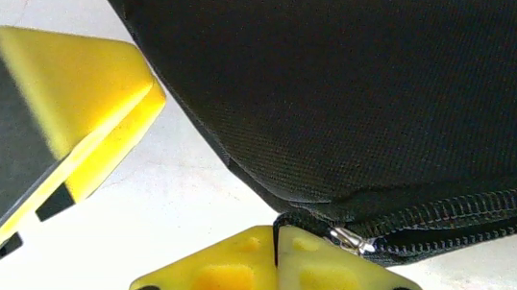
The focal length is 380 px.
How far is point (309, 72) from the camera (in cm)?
14.8
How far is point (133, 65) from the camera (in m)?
0.112
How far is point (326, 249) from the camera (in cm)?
7.8
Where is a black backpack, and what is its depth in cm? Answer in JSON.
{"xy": [367, 40], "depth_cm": 14.5}
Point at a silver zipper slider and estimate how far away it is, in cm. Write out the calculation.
Pixel: (351, 242)
Edge pixels: (329, 231), (371, 252)
Apparent span = √((371 − 329)² + (252 − 231)²) = 47 px
Real span ≈ 1.3 cm
Distance = focal length × real span / apparent span = 380 × 1.3 / 47 = 10.5 cm
